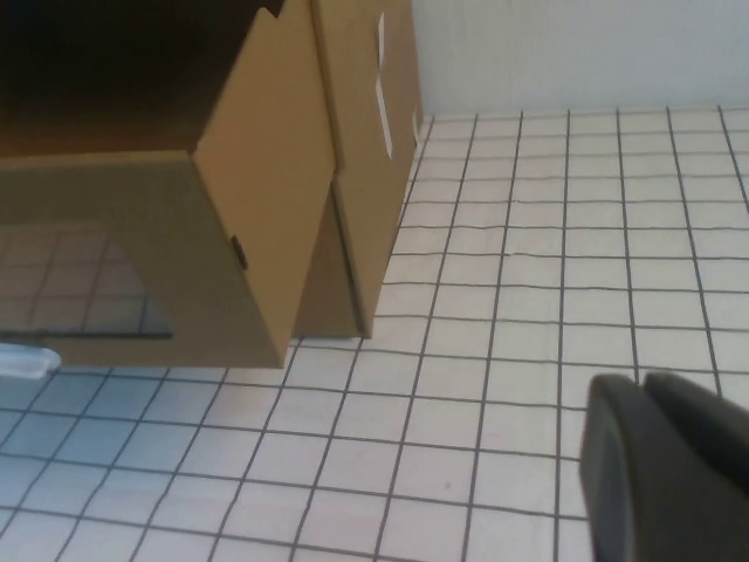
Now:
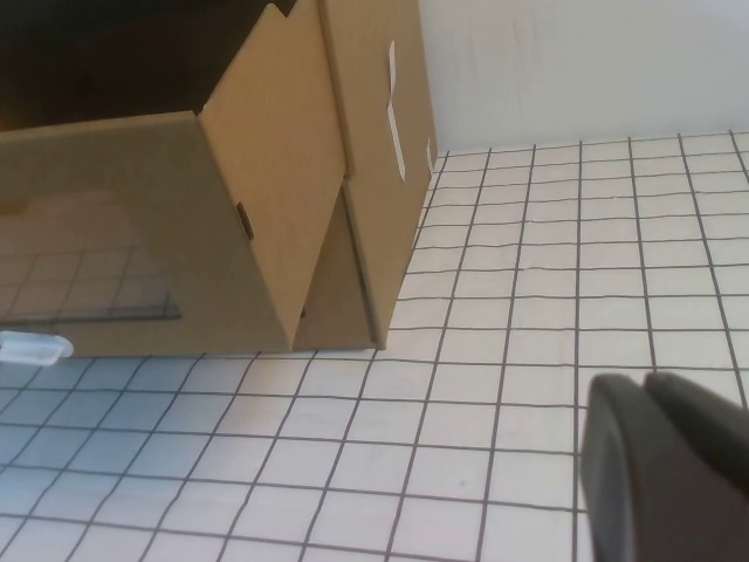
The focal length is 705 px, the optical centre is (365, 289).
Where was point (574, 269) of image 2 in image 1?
[559, 257]
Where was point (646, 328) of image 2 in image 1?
[629, 324]
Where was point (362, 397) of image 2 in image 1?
[348, 390]
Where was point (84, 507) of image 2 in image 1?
[74, 500]
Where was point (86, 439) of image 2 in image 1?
[71, 427]
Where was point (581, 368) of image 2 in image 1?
[564, 365]
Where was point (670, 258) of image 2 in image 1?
[654, 247]
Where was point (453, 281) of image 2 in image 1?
[439, 265]
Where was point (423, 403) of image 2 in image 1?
[409, 398]
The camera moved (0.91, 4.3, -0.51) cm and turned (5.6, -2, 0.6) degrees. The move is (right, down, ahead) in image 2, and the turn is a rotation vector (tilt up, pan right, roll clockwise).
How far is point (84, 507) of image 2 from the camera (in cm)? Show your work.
Same point in image 1: (74, 500)
Lens distortion: small
Corrected for the turn = (74, 500) rotated by (-5.6, 2, -0.6) degrees = (95, 577)
Disparity in y = 577 - 507 = 70 px
Pixels from centre = 577 - 289 = 288 px
Depth = (focal length × move down - pixels from centre × move ahead) / disparity = (705 × 4.3 - 288 × (-0.51)) / 70 = (3031.5 - (-146.88)) / 70 = 3178.38 / 70 = 45.4 cm
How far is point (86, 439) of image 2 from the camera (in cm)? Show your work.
Same point in image 1: (71, 427)
Lens distortion: small
Corrected for the turn = (71, 427) rotated by (-5.6, 2, -0.6) degrees = (95, 501)
Disparity in y = 501 - 439 = 62 px
Pixels from centre = 501 - 289 = 212 px
Depth = (focal length × move down - pixels from centre × move ahead) / disparity = (705 × 4.3 - 212 × (-0.51)) / 62 = (3031.5 - (-108.12)) / 62 = 3139.62 / 62 = 50.6 cm
